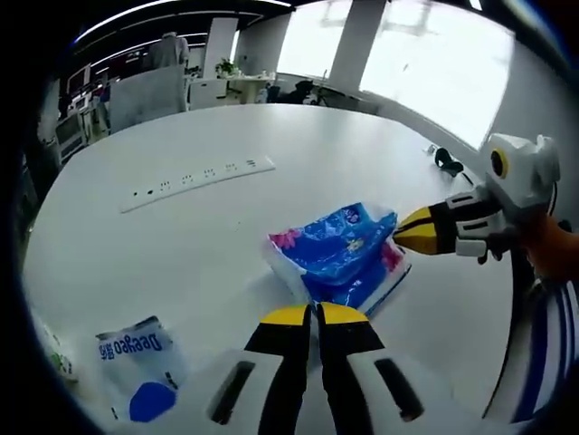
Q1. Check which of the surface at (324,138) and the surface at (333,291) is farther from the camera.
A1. It's the surface at (324,138).

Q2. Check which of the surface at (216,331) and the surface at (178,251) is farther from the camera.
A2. It's the surface at (178,251).

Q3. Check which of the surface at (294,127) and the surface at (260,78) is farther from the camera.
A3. It's the surface at (260,78).

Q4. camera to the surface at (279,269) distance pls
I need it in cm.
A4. Its depth is about 14.7cm.

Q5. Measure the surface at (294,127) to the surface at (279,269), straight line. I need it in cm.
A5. roughly 53.1cm

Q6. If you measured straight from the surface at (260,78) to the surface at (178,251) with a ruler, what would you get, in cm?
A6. I get 330.3cm.

